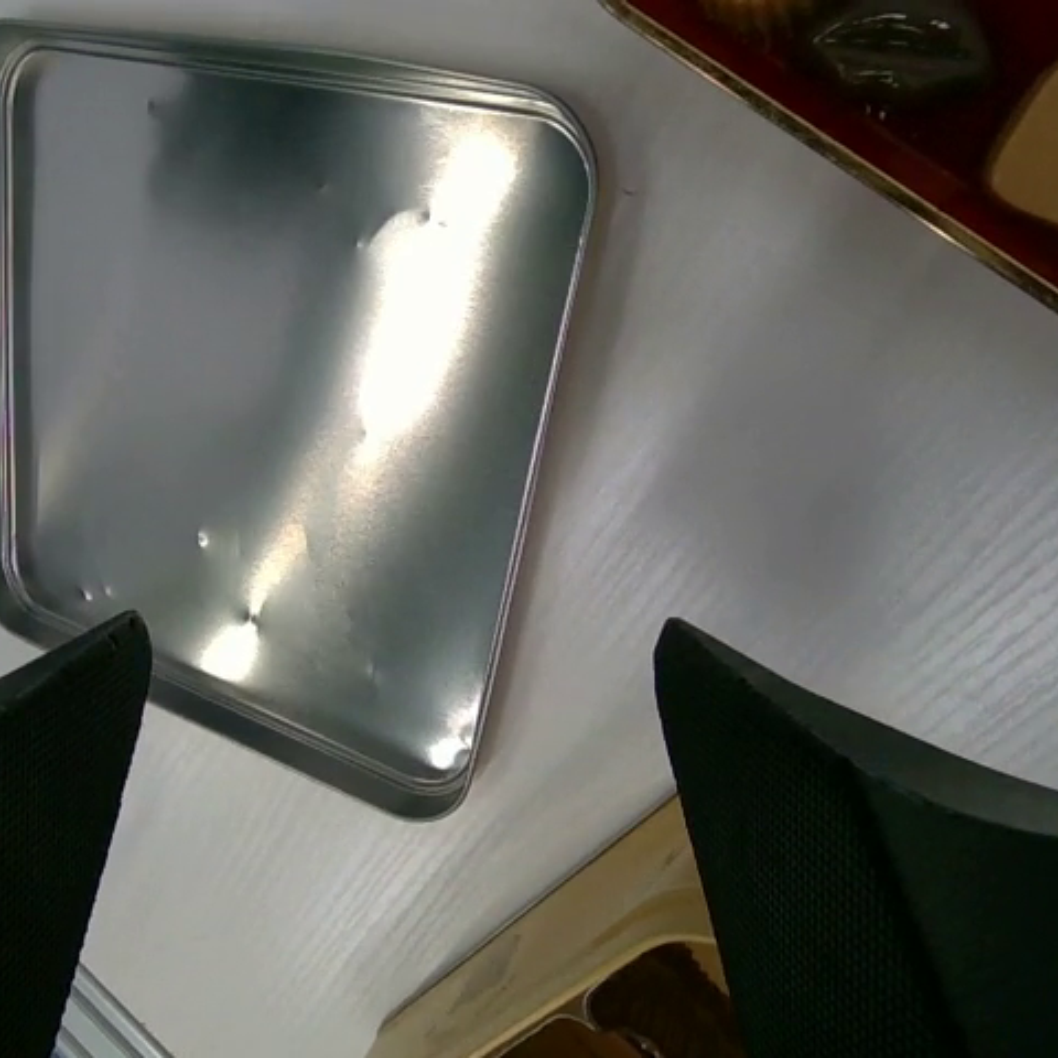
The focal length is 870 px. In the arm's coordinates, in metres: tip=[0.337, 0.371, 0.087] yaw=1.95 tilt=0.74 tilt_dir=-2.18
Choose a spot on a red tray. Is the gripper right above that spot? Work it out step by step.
Red tray: pixel (924, 159)
Going straight down, the gripper lands at: (531, 535)
Error right in the image ≈ 0.072 m
Error up in the image ≈ 0.080 m
Image right, in the arm's axes = (cos(yaw), sin(yaw)) = (cos(1.95), sin(1.95)) = (-0.370, 0.929)
Image up, in the arm's axes = (-sin(yaw), cos(yaw)) = (-0.929, -0.370)
Move = error right * image right + error up * image up = 0.072 * (-0.370, 0.929) + 0.080 * (-0.929, -0.370) = (-0.101, 0.037) m
Target = tip + move = (0.337, 0.371) + (-0.101, 0.037) = (0.236, 0.408) m
Length of the move = sqrt((-0.101)^2 + 0.037^2) = 0.108 m
Lined up (within 0.02 m)? 0.108 >= 0.02, so no
